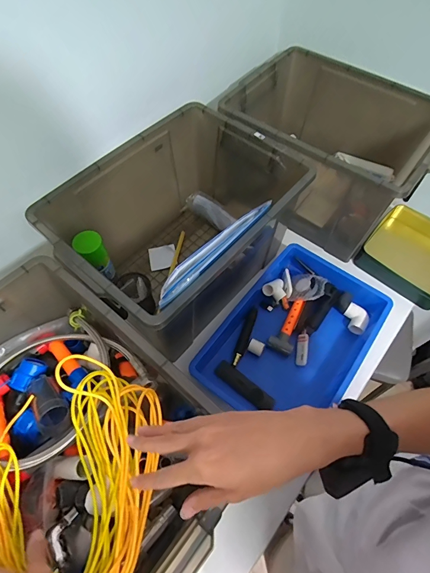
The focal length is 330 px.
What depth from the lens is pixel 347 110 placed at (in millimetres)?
977

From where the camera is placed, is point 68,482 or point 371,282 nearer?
point 68,482

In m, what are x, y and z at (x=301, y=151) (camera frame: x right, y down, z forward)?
(0.193, -0.300, 0.745)

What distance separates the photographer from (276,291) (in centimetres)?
84.9

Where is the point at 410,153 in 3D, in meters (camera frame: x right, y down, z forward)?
(0.567, -0.387, 0.971)

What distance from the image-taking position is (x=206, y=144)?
0.895 metres

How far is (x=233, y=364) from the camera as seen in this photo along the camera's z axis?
777 millimetres

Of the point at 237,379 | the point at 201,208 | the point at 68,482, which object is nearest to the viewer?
the point at 68,482

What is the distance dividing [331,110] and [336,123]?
48mm

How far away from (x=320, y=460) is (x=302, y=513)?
297 millimetres

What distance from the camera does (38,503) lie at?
0.466 meters

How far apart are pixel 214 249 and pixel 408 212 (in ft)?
2.300

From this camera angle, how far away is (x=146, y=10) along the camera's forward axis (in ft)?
3.694

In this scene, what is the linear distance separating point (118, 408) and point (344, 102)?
39.20 inches

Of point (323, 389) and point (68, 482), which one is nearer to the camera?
point (68, 482)

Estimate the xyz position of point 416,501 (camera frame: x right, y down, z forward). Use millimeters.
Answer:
(251, 267, 417)

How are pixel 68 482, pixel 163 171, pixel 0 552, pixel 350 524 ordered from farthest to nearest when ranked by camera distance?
pixel 163 171
pixel 68 482
pixel 350 524
pixel 0 552

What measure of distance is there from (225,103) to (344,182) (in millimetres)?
362

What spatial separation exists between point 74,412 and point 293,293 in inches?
22.58

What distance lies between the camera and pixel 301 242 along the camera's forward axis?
3.255 feet

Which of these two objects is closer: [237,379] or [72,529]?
[72,529]

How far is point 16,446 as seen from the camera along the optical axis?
51.9 cm

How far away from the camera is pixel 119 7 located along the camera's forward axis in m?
1.169
